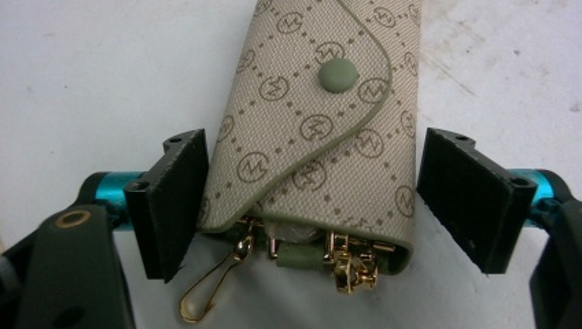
Q: Is it more than 150 mm from the camera to the key pouch seen at (316, 129)?
A: nope
Q: Estimate the distance between the camera and the spot at pixel (467, 200). (Unit: millimetres)
A: 75 mm
Q: Please report the distance between the lens and the hook seen at (206, 294). (Unit: millimetres)
A: 90 mm
Q: Does the gap between the lens and the spot at pixel (338, 166) exceed 40 mm?
A: yep
Q: For the log: distance between the spot at pixel (25, 147) and the hook seen at (206, 294)? (Unit: millimetres)
A: 86 mm
Q: Depth to the spot at pixel (402, 113), please. (Unit: millimetres)
A: 87 mm
Q: From this vantage point, how far off is the spot at pixel (406, 136)? (Unit: millimetres)
A: 86 mm
Q: Work out how far the spot at pixel (25, 147) is from the camera's viewpoint. (Unit: millimetres)
A: 108 mm
